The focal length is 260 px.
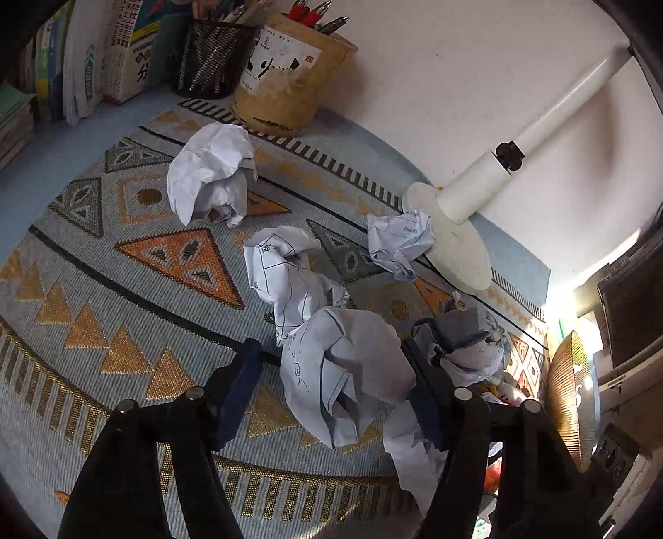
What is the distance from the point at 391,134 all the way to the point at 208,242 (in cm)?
27.9

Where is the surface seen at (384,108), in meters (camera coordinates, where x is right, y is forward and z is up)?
(0.071, 0.270, 0.216)

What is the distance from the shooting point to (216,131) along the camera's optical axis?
0.121 metres

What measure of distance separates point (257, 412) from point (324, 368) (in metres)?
0.058

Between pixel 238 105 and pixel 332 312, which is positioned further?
pixel 238 105

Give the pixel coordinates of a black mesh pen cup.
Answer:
(211, 58)

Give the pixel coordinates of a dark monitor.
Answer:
(634, 315)

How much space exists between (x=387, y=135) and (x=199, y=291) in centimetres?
30.3

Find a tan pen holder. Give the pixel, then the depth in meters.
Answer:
(286, 79), 0.173 meters

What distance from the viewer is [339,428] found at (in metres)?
0.087

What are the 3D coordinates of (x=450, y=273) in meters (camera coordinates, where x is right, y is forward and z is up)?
(0.121, 0.233, 0.004)

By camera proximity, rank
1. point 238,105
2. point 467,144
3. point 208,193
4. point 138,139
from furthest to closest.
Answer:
point 467,144, point 238,105, point 138,139, point 208,193

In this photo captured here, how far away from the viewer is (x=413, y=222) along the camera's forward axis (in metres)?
0.200

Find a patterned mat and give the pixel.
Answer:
[124,265]

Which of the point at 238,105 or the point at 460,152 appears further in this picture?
the point at 460,152

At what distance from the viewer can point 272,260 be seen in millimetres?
101

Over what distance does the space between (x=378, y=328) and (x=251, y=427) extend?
0.259 ft

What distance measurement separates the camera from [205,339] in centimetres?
11.5

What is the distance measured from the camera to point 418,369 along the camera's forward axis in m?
0.089

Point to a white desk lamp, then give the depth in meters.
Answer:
(460, 232), 0.287 meters

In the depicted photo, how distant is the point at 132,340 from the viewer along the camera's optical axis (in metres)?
0.094

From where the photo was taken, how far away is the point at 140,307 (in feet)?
0.338
